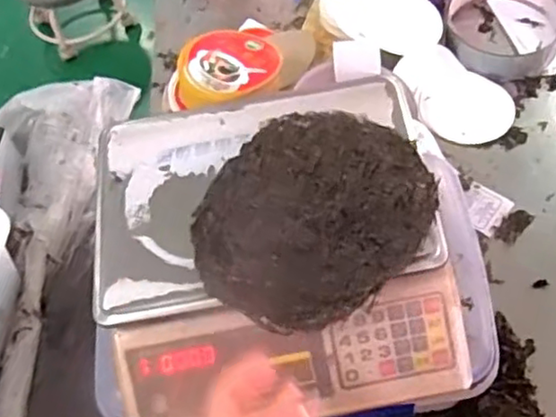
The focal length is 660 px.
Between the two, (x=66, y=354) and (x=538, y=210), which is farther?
(x=538, y=210)

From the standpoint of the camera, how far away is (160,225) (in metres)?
0.619

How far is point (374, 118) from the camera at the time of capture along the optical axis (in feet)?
2.125

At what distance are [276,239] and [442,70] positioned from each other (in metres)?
0.576

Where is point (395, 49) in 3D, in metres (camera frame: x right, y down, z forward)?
(0.184, -0.246, 1.017)

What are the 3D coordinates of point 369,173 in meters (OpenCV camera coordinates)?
(0.085, -0.031, 0.598)

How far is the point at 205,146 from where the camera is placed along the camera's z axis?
661 millimetres

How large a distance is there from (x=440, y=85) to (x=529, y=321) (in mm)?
396

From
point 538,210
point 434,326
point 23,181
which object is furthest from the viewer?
point 538,210

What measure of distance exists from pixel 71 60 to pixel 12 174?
1.341 m

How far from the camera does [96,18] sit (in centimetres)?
205.5

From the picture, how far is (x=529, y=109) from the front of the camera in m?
0.991

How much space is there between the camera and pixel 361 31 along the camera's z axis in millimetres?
1014

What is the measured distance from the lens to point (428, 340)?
597 mm

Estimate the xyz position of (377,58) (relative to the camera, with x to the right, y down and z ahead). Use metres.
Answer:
(0.150, -0.222, 0.973)

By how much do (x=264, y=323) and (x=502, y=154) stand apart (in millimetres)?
556

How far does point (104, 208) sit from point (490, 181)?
55.7cm

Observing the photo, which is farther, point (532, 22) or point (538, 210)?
point (532, 22)

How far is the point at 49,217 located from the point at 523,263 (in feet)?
1.955

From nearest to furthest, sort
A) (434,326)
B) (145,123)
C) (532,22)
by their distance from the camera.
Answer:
1. (434,326)
2. (145,123)
3. (532,22)

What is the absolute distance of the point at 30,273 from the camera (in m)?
0.731

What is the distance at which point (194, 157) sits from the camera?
656 millimetres

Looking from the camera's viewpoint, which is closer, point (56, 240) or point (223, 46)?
point (56, 240)
